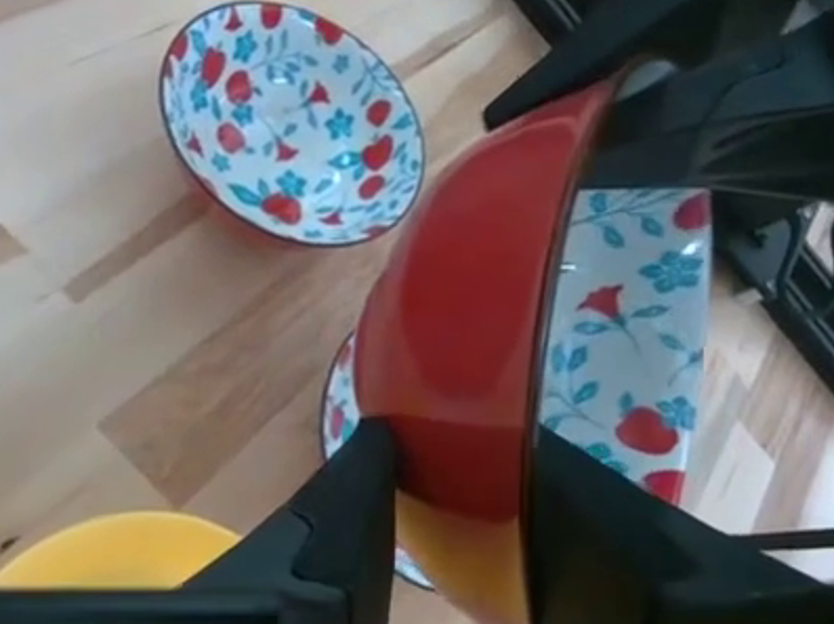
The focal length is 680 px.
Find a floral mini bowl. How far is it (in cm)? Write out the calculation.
Location: (293, 129)
Opposite edges: (227, 209), (356, 37)
Span in the image = sqrt((356 - 227)^2 + (209 - 37)^2) = 215 px
Real span ≈ 10.3 cm
Depth = focal length * real span / span in the image = 680 * 10.3 / 215 = 32.6 cm
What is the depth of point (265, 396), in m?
0.303
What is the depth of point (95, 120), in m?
0.306
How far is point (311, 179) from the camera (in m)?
0.338
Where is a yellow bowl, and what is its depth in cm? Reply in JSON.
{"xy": [124, 551], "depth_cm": 22.9}
